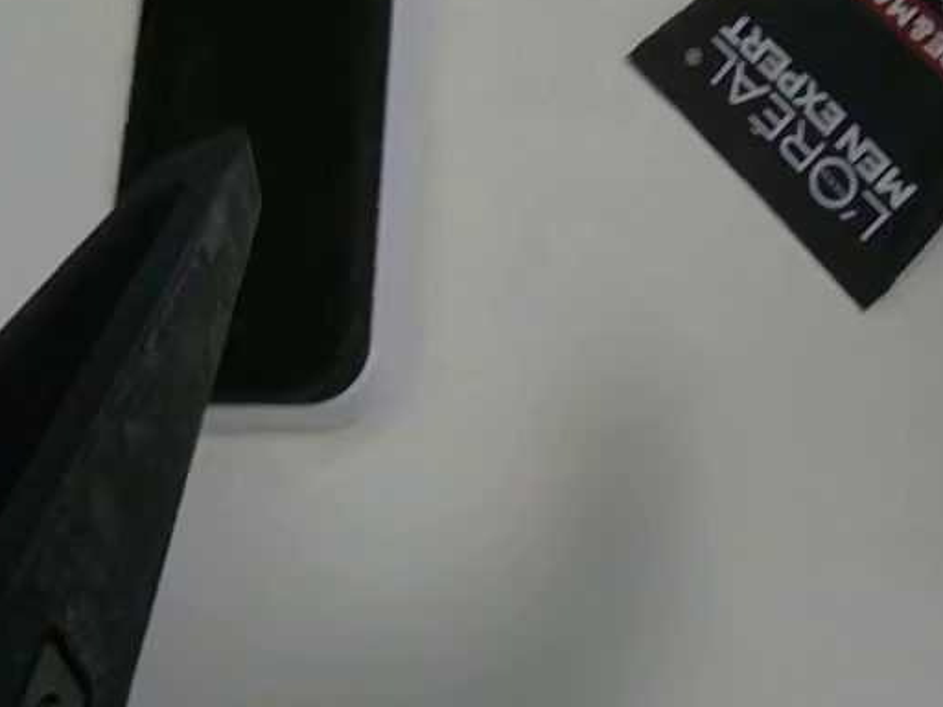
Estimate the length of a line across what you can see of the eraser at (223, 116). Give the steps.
True size ≈ 5.6 cm
Edges: (127, 110), (384, 126)
Size in pixels = √((384 - 127)² + (126 - 110)²) = 257 px
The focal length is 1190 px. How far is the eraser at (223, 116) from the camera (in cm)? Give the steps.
Distance = focal length · true size / size in pixels = 1190 · 5.6 / 257 = 25.9 cm
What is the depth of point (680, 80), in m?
0.264
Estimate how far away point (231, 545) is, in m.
0.252
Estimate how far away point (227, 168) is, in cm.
11.4
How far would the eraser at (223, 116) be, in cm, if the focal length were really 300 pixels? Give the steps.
Distance = focal length · true size / size in pixels = 300 · 5.6 / 257 = 6.5 cm
